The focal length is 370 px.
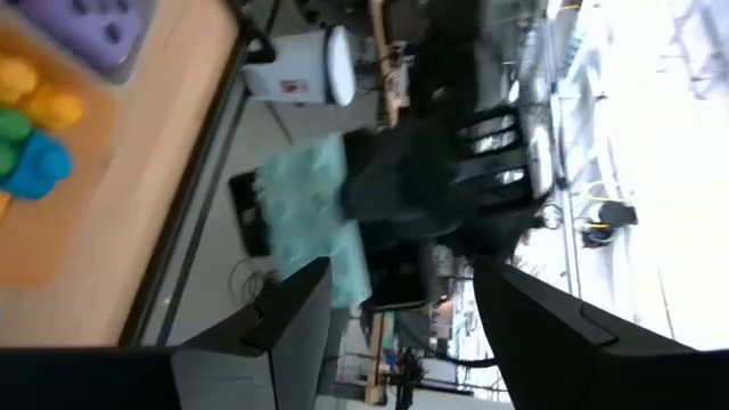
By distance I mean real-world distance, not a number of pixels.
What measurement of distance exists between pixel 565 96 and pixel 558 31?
0.788 meters

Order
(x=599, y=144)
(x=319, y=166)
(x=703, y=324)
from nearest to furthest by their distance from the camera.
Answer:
(x=319, y=166), (x=703, y=324), (x=599, y=144)

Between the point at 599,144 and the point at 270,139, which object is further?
the point at 599,144

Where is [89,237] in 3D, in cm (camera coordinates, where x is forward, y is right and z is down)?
(41.1, -31.2, 3.5)

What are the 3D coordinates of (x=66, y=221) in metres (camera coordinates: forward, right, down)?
(0.327, -0.269, 0.013)

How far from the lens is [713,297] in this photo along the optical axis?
9.674ft

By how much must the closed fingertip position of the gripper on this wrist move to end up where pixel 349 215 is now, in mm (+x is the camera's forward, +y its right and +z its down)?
(28, -17, -15)

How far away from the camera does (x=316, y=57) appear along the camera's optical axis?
2003mm

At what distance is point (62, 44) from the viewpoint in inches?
11.92

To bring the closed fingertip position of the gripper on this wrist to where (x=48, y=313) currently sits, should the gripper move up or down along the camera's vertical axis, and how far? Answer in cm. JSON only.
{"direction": "down", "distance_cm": 9.1}

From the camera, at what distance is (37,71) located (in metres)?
0.308

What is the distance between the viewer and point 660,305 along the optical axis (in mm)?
3220

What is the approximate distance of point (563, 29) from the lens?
442.1cm

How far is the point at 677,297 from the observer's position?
3.144m

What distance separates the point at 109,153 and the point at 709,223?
4.273 m

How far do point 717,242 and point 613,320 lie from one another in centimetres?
420.3

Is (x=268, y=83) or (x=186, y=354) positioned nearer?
(x=186, y=354)

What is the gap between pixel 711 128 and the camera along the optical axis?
3.415 m

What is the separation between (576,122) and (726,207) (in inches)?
67.78

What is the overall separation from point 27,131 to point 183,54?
287 mm

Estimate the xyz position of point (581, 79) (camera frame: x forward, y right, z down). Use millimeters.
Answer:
(4416, 2618, -1547)

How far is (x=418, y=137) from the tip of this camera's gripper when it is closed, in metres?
0.092

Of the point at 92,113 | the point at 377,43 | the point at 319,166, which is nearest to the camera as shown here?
the point at 319,166

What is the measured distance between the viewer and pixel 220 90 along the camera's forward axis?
626mm

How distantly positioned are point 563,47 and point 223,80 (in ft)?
16.370

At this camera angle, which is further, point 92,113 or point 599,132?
point 599,132

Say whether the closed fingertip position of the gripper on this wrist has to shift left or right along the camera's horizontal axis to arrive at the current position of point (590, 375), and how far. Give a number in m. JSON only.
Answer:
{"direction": "right", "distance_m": 0.025}
